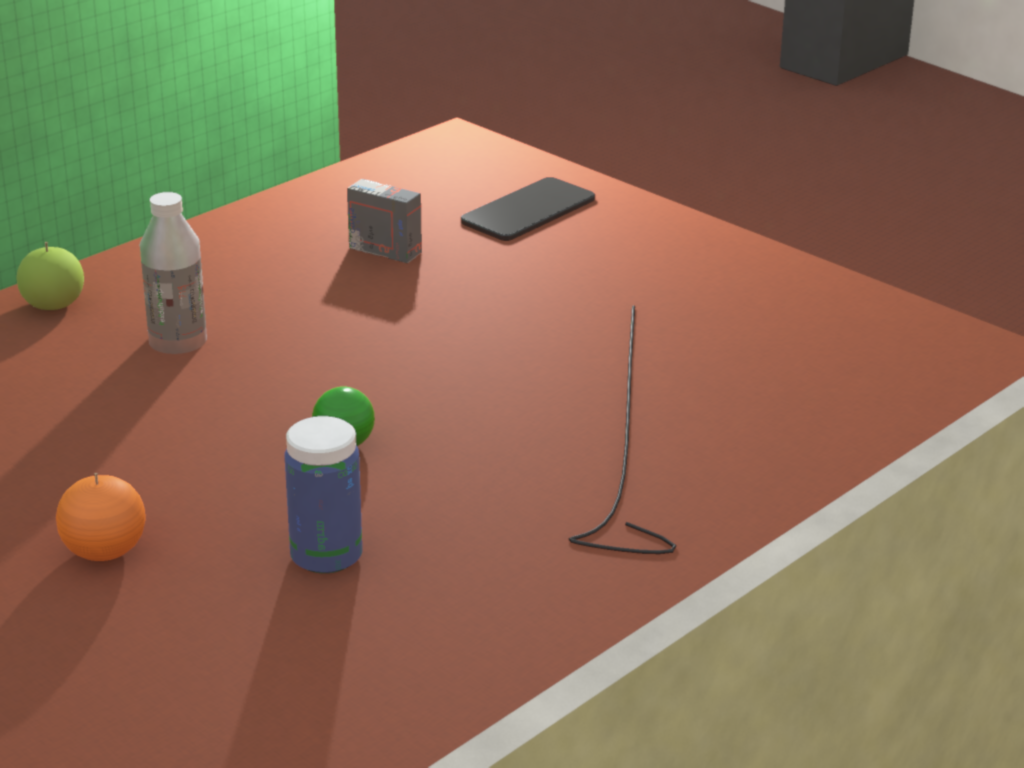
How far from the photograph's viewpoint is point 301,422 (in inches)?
63.84

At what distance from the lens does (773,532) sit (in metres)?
1.705

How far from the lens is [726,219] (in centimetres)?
369.9

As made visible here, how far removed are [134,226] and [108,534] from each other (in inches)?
37.34

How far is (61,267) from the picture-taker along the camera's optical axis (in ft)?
6.612

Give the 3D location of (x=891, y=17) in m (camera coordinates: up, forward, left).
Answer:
(0.802, 4.346, -0.830)

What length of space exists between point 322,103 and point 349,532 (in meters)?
1.155

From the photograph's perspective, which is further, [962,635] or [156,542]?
[156,542]

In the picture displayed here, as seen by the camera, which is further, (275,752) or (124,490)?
(124,490)

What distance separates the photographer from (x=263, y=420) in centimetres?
186.0

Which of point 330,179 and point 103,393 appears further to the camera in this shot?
point 330,179

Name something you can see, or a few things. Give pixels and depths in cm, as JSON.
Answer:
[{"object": "phone", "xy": [527, 208], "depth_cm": 225.3}, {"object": "box", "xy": [384, 220], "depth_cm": 213.7}]

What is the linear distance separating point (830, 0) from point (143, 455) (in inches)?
108.55

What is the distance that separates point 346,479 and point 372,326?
1.443ft

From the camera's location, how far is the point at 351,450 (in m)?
1.602

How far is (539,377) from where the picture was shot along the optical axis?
6.348ft

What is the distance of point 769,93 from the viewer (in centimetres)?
425.0

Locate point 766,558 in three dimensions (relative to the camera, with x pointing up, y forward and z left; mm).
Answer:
(-95, 1080, -138)
